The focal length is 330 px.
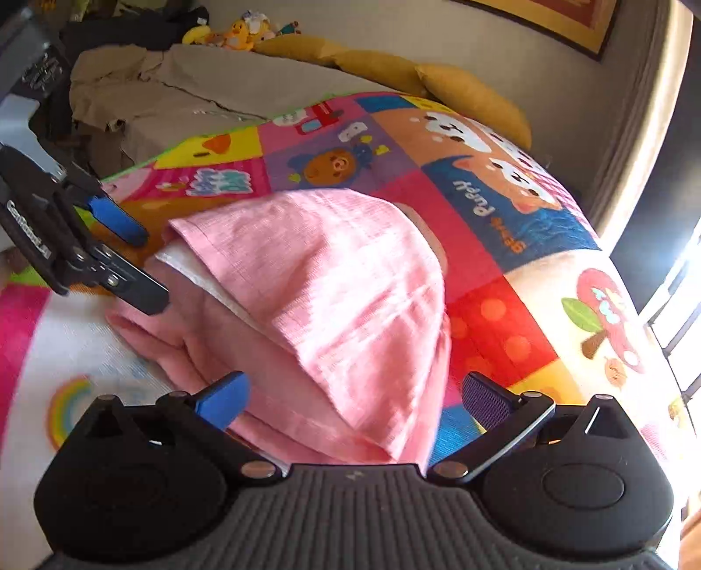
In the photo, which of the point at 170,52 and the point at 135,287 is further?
the point at 170,52

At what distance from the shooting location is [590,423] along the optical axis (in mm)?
67

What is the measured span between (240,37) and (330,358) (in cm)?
182.9

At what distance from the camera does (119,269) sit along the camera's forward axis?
0.125 m

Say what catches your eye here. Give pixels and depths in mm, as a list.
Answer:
- mat (482, 197): 350 mm

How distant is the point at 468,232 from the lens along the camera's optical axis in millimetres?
326

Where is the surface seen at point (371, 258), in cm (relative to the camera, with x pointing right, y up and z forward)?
(1.1, 2.5, 21.4)

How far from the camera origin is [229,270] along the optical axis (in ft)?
0.588

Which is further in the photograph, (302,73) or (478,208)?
(302,73)

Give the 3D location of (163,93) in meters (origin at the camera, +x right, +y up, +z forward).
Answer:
(-0.892, 0.953, 1.120)

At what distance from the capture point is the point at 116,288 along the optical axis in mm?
125

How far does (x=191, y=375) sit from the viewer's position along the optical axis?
16.5cm

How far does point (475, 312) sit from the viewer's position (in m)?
0.278

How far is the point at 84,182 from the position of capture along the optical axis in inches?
6.23

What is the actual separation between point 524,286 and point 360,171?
0.877ft

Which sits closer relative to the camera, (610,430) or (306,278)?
(610,430)

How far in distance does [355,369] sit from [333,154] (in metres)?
0.393

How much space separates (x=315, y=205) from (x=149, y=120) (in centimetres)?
103.4
